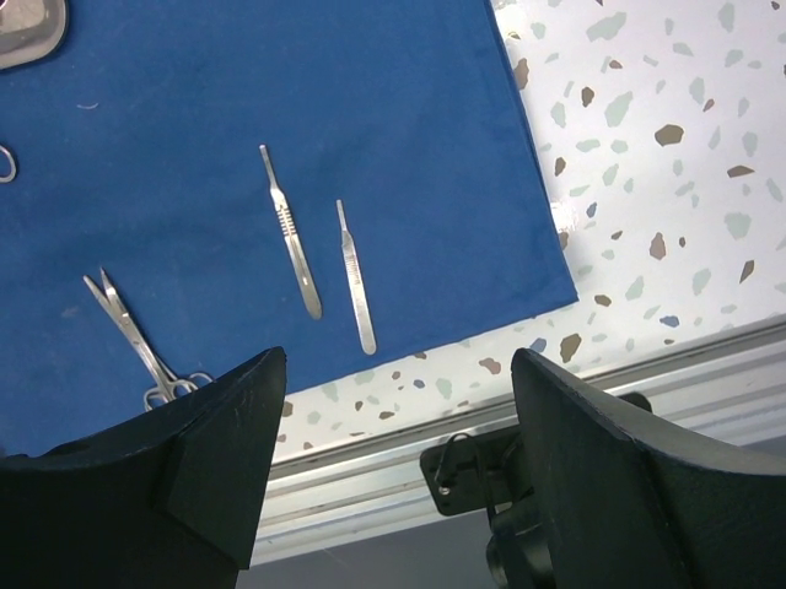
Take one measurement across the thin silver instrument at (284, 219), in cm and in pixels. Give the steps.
Physical span ≈ 13.6 cm
Endpoints: (260, 145), (318, 319)
Span in the image = √((318 − 260)² + (319 − 145)²) = 183 px
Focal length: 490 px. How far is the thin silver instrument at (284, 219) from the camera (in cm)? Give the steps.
Depth = focal length × physical span ÷ span in the image = 490 × 13.6 ÷ 183 = 36.4 cm
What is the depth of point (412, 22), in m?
0.312
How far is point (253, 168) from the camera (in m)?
0.343
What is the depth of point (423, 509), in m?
0.448
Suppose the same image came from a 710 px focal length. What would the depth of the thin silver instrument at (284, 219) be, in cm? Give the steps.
Depth = focal length × physical span ÷ span in the image = 710 × 13.6 ÷ 183 = 52.8 cm
